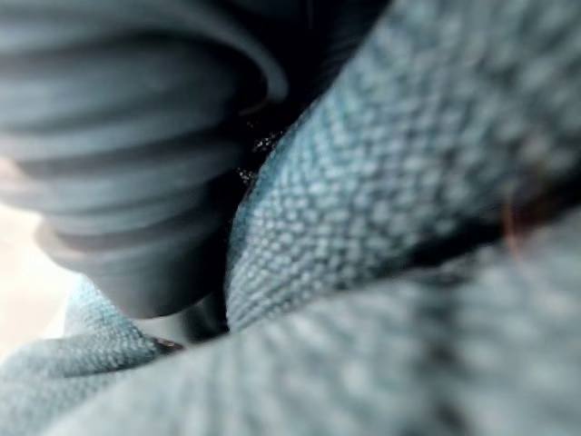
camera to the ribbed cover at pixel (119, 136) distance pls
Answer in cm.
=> Approximately 3.5 cm.
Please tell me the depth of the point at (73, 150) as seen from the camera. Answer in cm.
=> The depth is 3.5 cm.
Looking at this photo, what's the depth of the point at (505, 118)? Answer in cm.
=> 2.3 cm, roughly.
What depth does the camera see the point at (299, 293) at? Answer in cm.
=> 3.9 cm.
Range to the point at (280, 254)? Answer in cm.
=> 3.9 cm.
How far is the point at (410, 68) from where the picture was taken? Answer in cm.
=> About 2.7 cm from the camera.
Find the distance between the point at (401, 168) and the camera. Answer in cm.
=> I'd say 2.9 cm.
